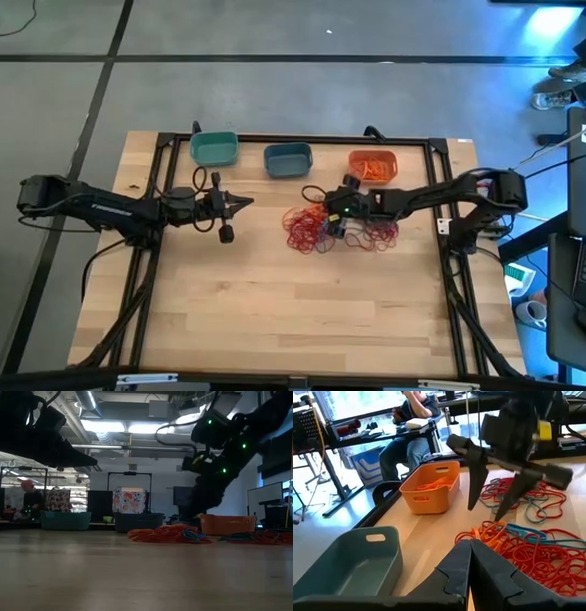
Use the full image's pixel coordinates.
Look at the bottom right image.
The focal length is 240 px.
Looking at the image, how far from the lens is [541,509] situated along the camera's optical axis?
39.9 centimetres

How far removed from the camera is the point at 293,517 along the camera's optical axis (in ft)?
9.27

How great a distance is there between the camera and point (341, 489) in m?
2.86

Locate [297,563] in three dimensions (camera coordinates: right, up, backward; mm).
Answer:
(-1148, -508, -1915)

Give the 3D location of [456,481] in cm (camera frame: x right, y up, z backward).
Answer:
(3.6, 4.2, -49.6)

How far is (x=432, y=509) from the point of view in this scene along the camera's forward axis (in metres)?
0.47

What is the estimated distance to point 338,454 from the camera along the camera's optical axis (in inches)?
129.80

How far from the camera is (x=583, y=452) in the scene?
55.7 cm

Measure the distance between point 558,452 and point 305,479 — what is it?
12.737 ft

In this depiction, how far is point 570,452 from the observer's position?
1.862 feet

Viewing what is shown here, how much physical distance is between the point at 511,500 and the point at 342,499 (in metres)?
2.86

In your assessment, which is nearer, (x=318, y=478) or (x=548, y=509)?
(x=548, y=509)

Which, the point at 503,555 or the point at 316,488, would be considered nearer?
the point at 503,555

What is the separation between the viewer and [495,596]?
6.4cm

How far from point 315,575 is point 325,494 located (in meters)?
3.27

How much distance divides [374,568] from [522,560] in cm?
22.0

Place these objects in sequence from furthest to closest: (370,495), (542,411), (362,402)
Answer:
(362,402) > (370,495) > (542,411)
